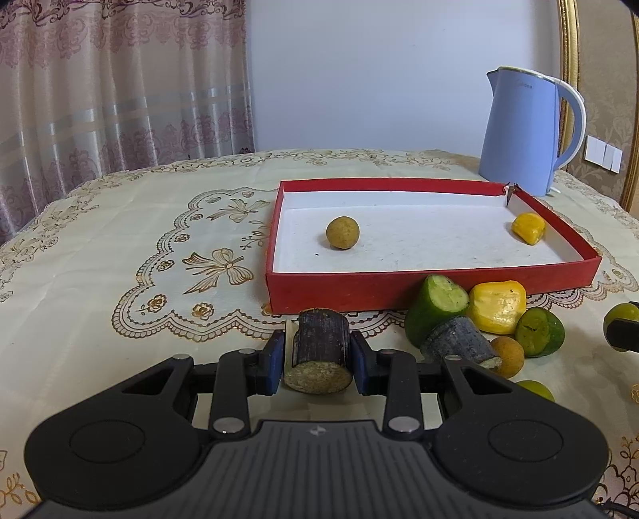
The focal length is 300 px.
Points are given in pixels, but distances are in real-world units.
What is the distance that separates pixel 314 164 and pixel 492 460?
1.663 feet

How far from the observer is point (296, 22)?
3.030 feet

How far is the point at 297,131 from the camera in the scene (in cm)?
120.1

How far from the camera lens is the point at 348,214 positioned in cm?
32.6

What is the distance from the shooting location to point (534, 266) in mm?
184

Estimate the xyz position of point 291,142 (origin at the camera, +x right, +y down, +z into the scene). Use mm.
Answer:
(-114, -540, 1235)

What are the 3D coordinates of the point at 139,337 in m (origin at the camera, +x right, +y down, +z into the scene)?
(-0.127, 0.051, 0.182)

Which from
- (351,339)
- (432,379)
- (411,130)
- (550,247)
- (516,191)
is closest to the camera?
(432,379)

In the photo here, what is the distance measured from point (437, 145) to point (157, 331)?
120.1 cm

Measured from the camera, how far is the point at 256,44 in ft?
3.31

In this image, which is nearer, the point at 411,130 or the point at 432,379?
the point at 432,379

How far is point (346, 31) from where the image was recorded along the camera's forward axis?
0.91 metres

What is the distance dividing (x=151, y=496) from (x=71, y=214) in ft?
1.76

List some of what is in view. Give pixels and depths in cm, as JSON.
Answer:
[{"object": "embroidered cream cloth", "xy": [120, 248], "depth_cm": 28.4}, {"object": "brown round fruit", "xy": [342, 232], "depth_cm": 25.4}]

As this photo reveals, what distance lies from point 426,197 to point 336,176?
15.8 cm

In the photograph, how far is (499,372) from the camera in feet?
0.47

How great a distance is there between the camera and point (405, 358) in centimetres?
9.4

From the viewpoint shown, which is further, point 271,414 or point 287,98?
point 287,98
